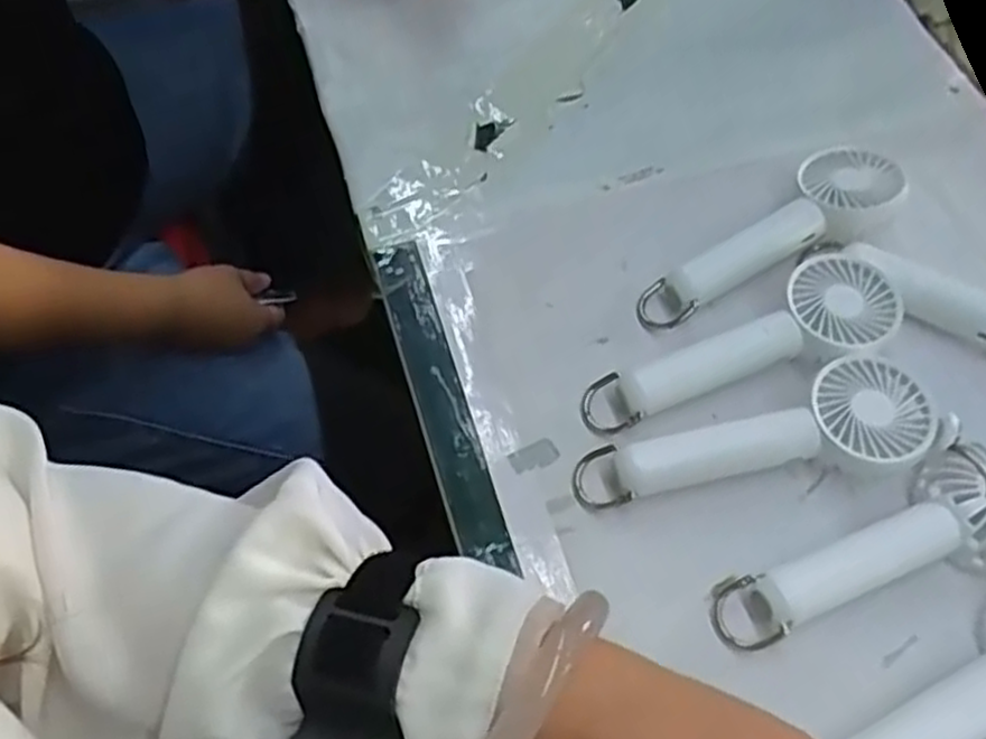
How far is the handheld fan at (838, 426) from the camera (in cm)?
39.6
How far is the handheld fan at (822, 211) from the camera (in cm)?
45.9
